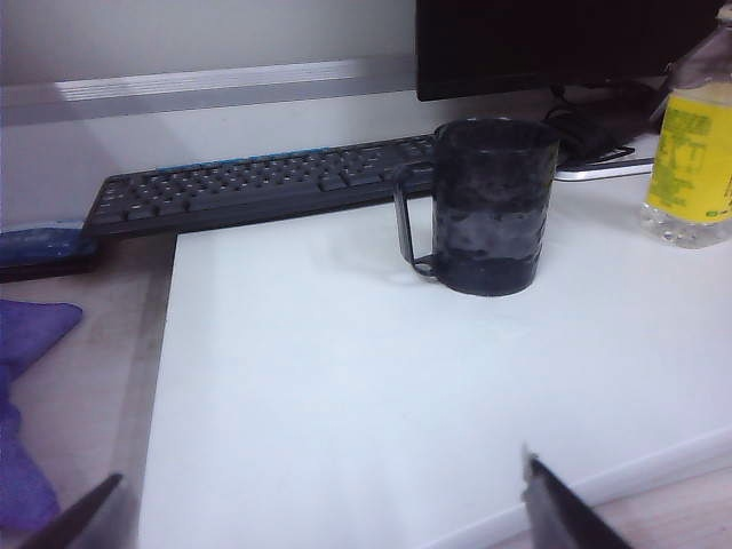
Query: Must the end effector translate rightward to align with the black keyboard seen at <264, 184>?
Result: No.
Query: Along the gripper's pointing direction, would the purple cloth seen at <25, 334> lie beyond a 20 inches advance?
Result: No.
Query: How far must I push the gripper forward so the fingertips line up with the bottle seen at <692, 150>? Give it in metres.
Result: 0.298
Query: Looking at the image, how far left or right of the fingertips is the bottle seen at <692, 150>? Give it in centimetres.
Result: 22.7 to the right
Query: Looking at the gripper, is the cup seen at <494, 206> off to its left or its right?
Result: right
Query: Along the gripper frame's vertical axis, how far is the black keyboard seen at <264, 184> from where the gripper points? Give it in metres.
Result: 0.078 down
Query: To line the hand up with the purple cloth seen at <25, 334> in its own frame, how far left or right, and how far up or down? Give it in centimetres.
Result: 25.4 to the left and 14.7 down
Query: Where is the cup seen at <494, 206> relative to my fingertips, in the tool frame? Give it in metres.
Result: 0.078 to the right, 0.035 down and 0.229 forward
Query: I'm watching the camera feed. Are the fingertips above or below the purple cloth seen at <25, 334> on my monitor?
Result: Below.
